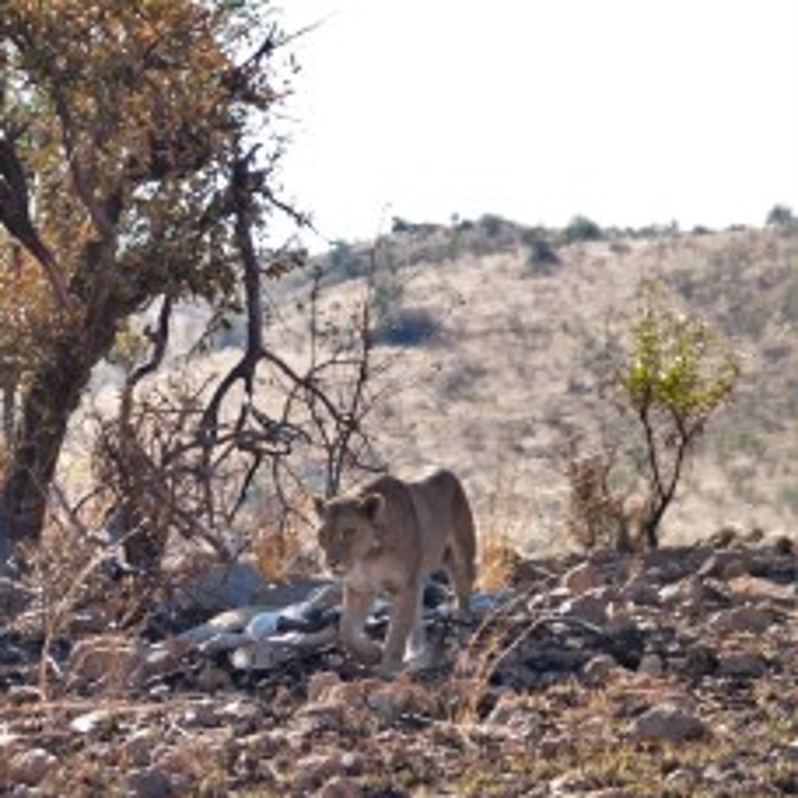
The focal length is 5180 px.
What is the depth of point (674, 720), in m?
20.312
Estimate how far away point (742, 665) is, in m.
24.062
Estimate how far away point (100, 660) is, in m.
24.516
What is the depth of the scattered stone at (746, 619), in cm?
2673.4
